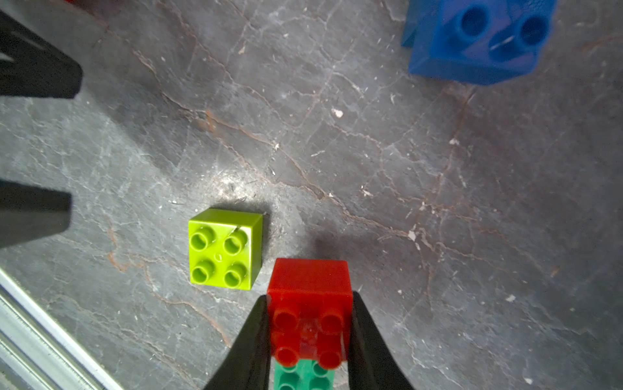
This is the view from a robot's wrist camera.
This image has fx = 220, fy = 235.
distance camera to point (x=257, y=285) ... 129 mm
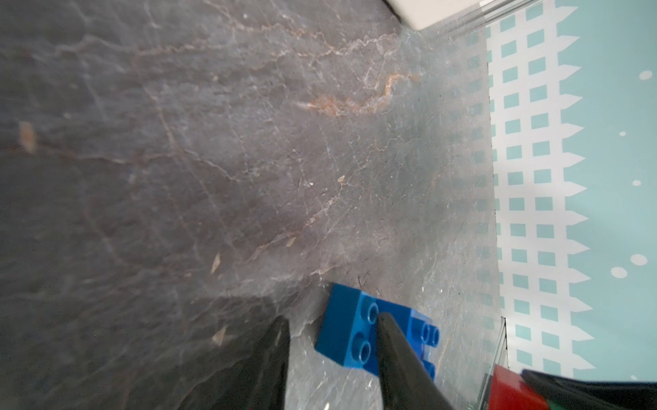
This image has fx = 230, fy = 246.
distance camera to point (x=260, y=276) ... 94 mm
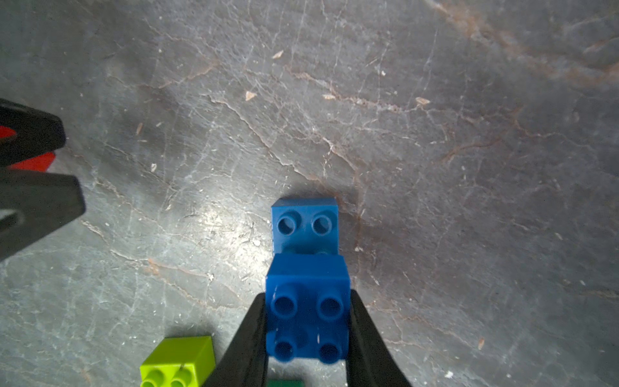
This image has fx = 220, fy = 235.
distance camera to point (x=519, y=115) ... 107 mm
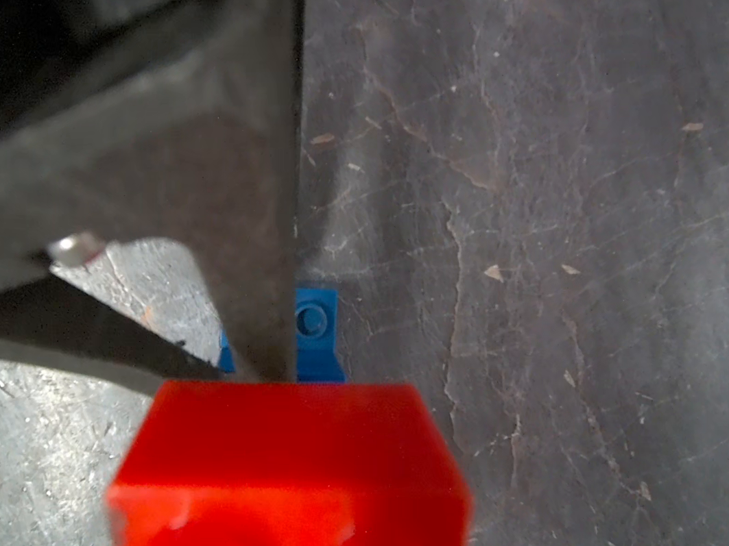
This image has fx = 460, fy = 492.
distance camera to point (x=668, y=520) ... 175 mm
